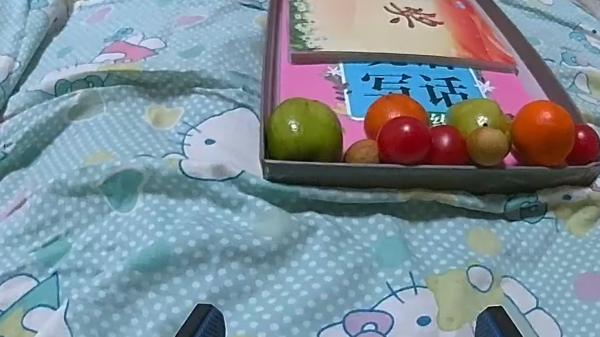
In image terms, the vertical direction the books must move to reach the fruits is down.
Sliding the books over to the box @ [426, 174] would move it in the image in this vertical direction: down.
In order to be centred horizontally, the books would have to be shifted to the left.
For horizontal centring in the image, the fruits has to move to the left.
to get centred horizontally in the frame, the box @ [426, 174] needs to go left.
